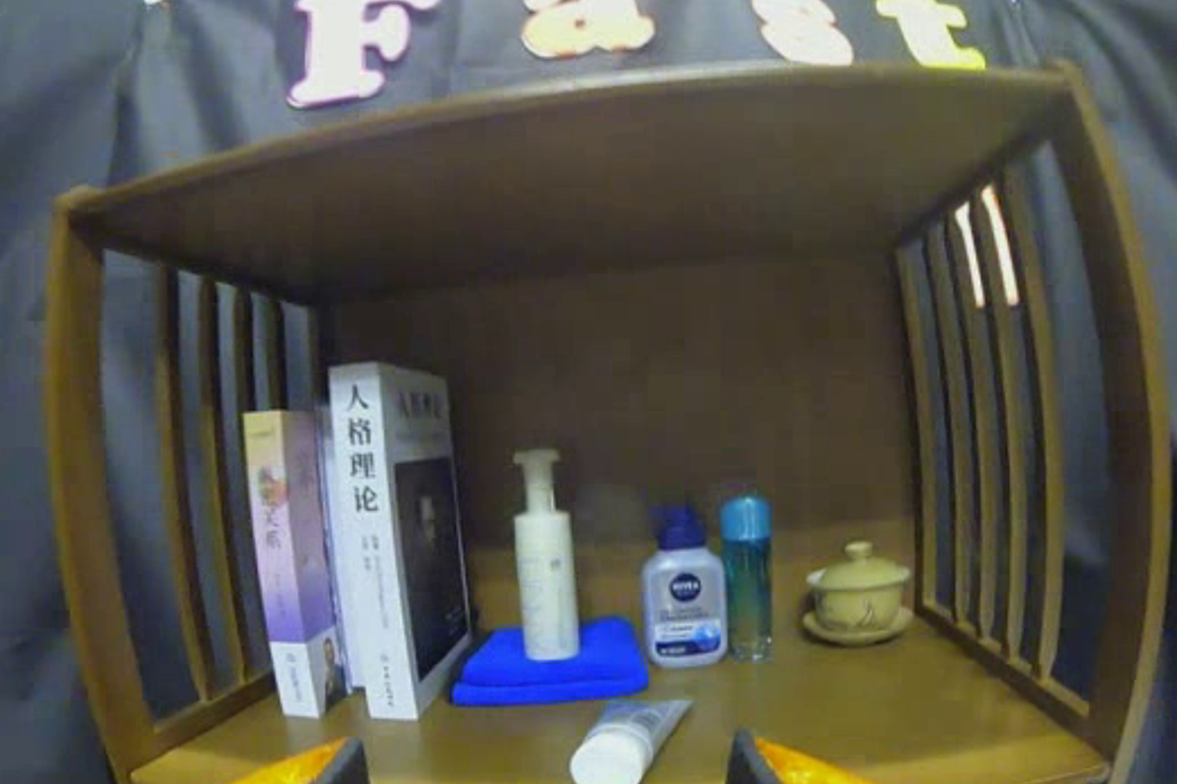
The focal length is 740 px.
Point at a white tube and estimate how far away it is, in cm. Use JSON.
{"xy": [615, 753], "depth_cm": 33.0}
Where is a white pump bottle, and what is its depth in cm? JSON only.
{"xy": [534, 527], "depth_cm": 54.5}
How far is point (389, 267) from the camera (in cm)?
56.2
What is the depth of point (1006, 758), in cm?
30.3
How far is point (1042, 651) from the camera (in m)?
0.358
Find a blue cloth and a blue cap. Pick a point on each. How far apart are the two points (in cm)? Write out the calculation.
Blue cloth: pixel (504, 681), depth ≈ 48.5 cm
Blue cap: pixel (746, 516), depth ≈ 52.2 cm
Gap across the image ≈ 21.4 cm
Depth gap = 52.2 − 48.5 = 3.7 cm
Distance = √(gap across the image² + depth gap²) = √(21.4² + 3.7²) = 21.7 cm
